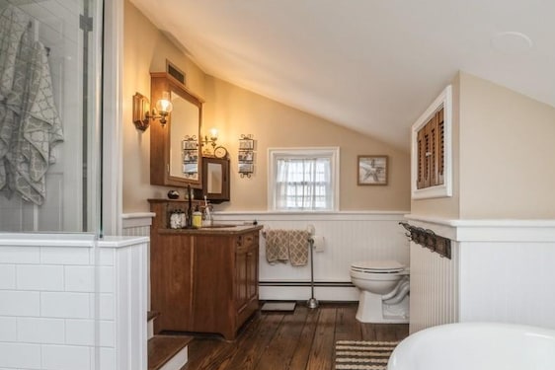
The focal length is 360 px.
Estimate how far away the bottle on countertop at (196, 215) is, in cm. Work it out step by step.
Opposite edges: (196, 205), (196, 228)
True size ≈ 19.1 cm
Apparent size = 228 - 205 = 23 px
Distance = focal length · true size / apparent size = 360 · 19.1 / 23 = 299.0 cm
